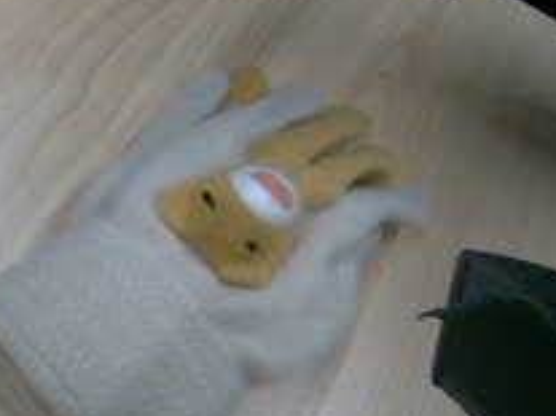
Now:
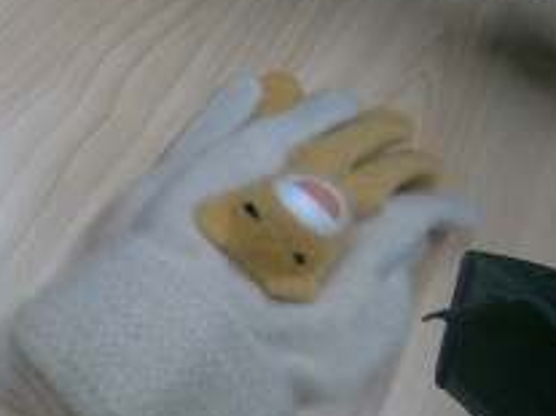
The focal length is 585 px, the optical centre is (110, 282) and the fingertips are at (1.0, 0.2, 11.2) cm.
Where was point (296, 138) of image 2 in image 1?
[258, 131]
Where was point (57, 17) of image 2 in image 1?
[32, 3]
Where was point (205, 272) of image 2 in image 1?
[163, 257]
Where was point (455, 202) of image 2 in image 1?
[407, 198]
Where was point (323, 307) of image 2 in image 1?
[274, 293]
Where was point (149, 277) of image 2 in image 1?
[109, 261]
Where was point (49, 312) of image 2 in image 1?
[13, 292]
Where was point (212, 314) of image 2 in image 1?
[168, 297]
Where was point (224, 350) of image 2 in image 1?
[177, 331]
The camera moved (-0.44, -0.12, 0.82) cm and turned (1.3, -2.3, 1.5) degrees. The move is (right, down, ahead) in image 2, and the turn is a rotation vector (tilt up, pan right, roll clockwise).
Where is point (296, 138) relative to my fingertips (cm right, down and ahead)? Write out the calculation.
Same point in image 1: (258, 131)
Lens distortion: small
Corrected for the turn = (258, 131) rotated by (-1.3, 2.3, -1.5) degrees = (278, 139)
Shift in x = 278 - 296 = -18 px
Pixels from centre = 278 - 110 = 168 px
Depth = (focal length * move right - pixels from centre * move ahead) / shift = (585 * (-0.44) - 168 * 0.82) / (-18) = (-257.4 - 137.76) / (-18) = -395.16 / (-18) = 22.0 cm
Right of the camera = (x - centre x) * depth / focal length = (296 - 110) * 22.0 / 585 = 7.0 cm
Down from the camera = (y - centre y) * depth / focal length = (138 - 282) * 22.0 / 585 = -5.4 cm
Offset = (right, down, depth) - fingertips = (7.0, -5.4, 22.0) - (1.0, 0.2, 11.2) = (6.0, -5.6, 10.8) cm
Between the fingers? no
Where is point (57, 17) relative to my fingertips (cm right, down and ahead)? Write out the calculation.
Same point in image 1: (32, 3)
Lens distortion: small
Corrected for the turn = (32, 3) rotated by (-1.3, 2.3, -1.5) degrees = (49, 22)
Shift in x = 49 - 57 = -8 px, too small to triangulate
Estimated depth ≈ 27.2 cm
Right of the camera = (x - centre x) * depth / focal length = (57 - 110) * 27.2 / 585 = -2.5 cm
Down from the camera = (y - centre y) * depth / focal length = (17 - 282) * 27.2 / 585 = -12.3 cm
Offset = (right, down, depth) - fingertips = (-2.5, -12.3, 27.2) - (1.0, 0.2, 11.2) = (-3.5, -12.5, 16.0) cm
Between the fingers? no
